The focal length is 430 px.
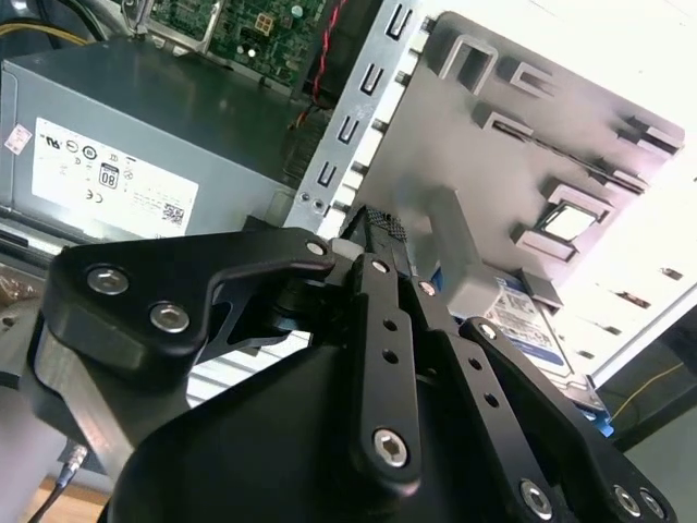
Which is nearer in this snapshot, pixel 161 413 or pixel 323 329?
pixel 161 413

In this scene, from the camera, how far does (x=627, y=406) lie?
5.568ft

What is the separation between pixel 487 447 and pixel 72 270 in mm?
78

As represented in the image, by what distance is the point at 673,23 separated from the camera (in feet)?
0.989

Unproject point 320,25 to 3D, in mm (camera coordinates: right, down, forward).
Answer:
(-10, -91, 168)

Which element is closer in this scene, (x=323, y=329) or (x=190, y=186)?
(x=323, y=329)

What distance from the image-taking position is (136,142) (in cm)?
20.1

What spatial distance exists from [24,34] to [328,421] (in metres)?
0.380

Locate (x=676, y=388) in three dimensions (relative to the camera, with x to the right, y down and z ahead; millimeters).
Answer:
(1263, 498, 1632)

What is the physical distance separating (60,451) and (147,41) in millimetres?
384

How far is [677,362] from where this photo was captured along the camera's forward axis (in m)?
1.562

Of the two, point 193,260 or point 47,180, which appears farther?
point 47,180

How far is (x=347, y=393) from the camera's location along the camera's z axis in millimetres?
78

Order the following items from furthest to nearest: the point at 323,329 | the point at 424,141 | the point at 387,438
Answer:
1. the point at 424,141
2. the point at 323,329
3. the point at 387,438

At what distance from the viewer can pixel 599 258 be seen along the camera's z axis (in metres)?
0.406

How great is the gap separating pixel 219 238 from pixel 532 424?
8.6cm

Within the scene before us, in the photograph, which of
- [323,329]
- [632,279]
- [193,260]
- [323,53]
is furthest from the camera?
[632,279]

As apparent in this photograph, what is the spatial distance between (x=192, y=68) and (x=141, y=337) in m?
0.264

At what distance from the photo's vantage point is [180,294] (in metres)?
0.080

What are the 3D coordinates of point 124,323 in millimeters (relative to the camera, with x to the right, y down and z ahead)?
(-36, 10, 69)

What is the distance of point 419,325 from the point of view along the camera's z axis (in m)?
0.114

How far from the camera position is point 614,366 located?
47.7 cm

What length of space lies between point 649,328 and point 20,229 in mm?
544
